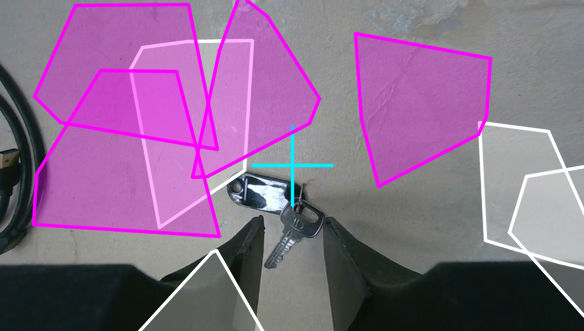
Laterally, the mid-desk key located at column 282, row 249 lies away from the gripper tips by 0.007 meters left.
